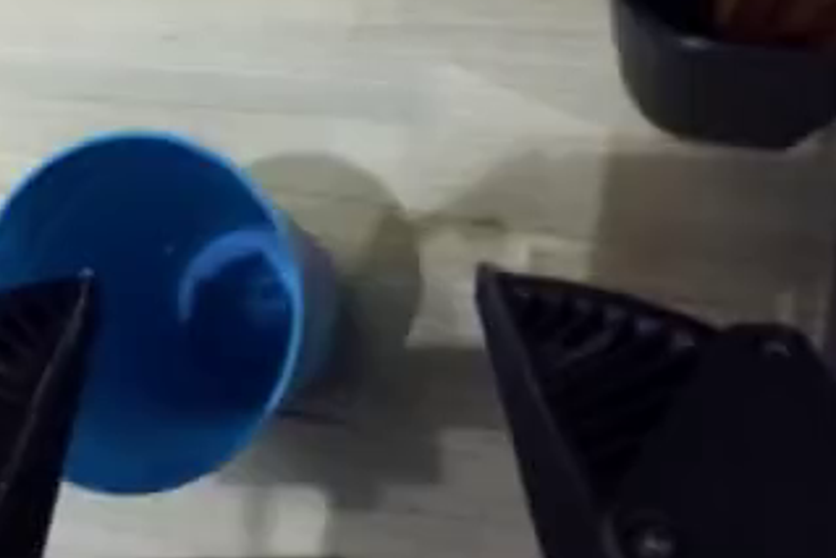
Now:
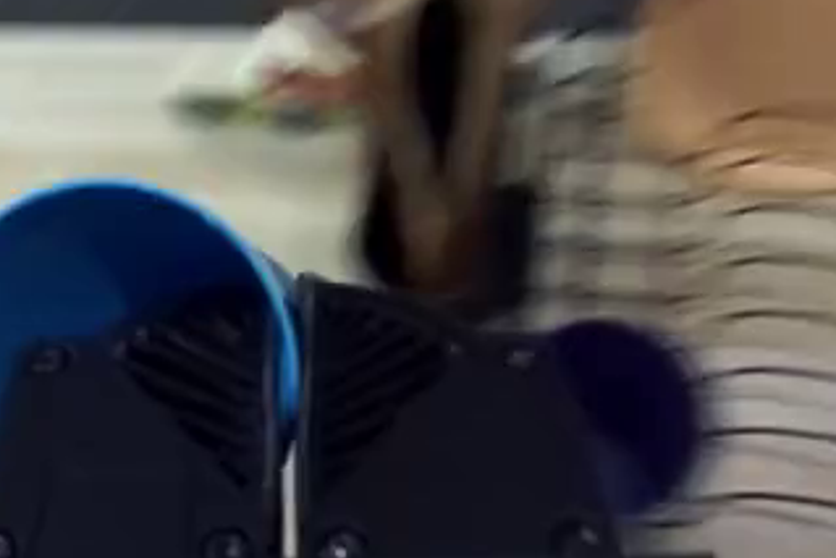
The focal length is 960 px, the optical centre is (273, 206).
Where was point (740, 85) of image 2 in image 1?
out of view
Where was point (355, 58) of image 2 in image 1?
out of view
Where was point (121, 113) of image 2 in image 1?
out of view
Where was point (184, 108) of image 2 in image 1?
out of view
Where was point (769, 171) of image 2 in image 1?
out of view
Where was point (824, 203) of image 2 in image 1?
out of view
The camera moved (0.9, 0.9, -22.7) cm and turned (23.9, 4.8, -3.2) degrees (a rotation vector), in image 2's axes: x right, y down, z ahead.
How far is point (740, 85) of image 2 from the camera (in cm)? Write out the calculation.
Same point in image 1: out of view, so can't triangulate
Depth by eye ≈ 49.1 cm
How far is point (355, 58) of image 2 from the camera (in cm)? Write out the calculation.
Same point in image 1: out of view, so can't triangulate
Depth by eye ≈ 41.1 cm
